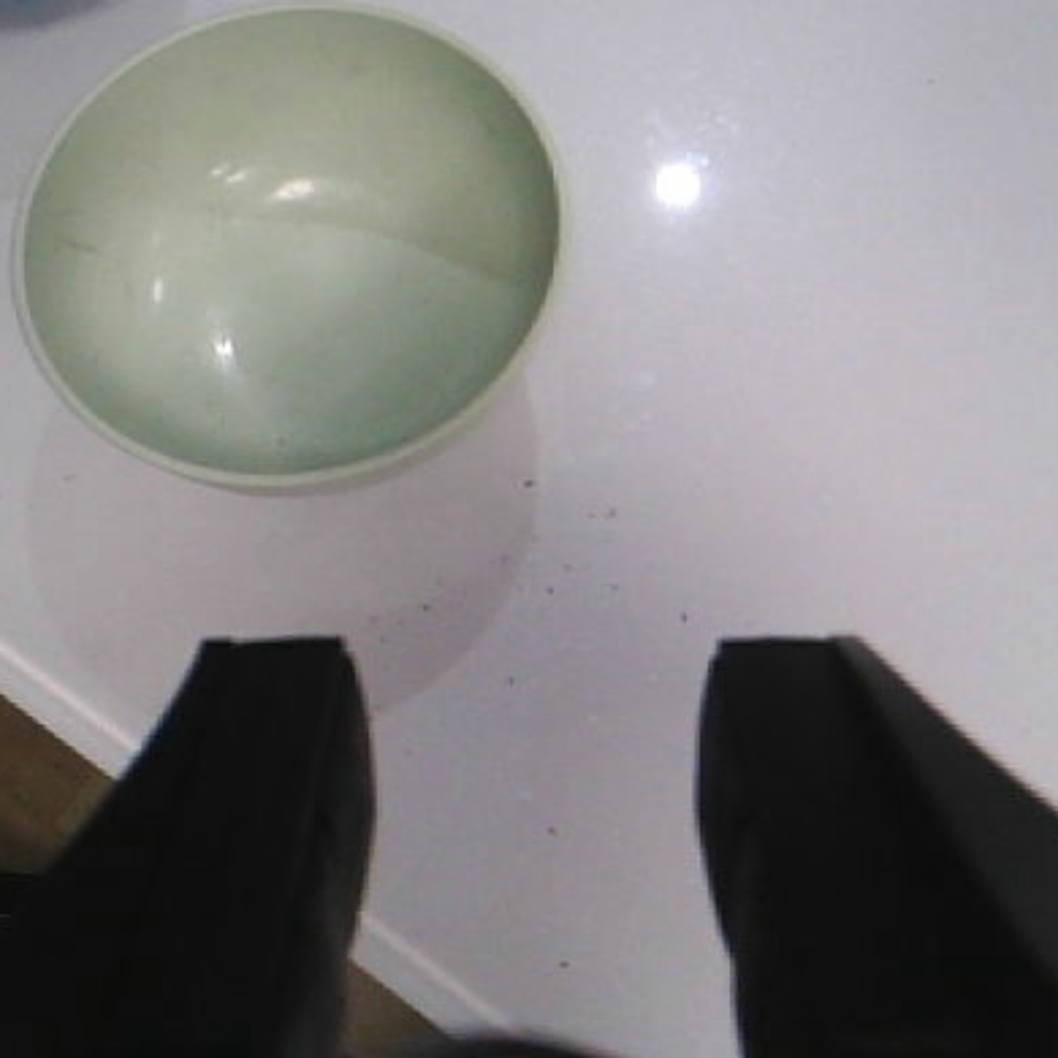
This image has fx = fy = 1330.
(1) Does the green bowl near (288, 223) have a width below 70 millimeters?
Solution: No.
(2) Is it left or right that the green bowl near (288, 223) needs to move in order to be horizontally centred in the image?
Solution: right
